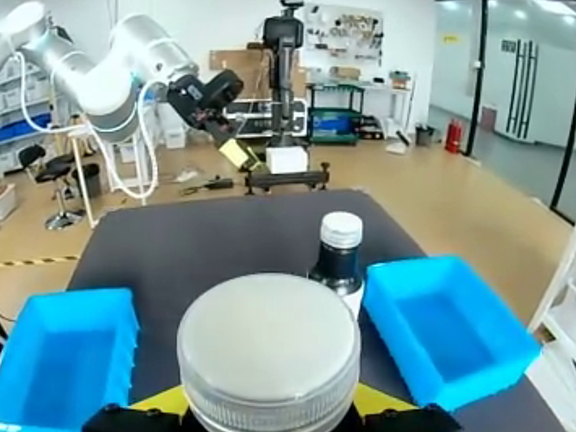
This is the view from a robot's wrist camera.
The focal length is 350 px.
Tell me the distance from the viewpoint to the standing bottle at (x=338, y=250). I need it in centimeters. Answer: 32.5 cm
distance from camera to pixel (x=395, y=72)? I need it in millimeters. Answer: 4579 mm
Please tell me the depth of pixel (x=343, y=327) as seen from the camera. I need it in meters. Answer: 0.082 m
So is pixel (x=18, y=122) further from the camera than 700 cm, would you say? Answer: no
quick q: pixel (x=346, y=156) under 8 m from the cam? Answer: yes
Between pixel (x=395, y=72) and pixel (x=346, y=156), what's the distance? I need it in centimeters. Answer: 191.7 cm
